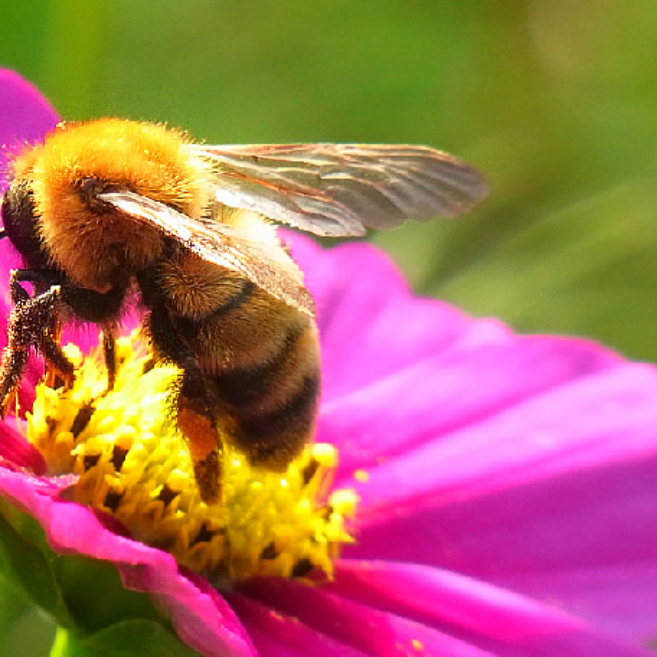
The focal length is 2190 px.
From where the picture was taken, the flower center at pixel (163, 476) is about 0.090 m away.
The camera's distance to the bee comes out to 0.086 m.
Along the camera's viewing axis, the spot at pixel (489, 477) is 0.105 m out.
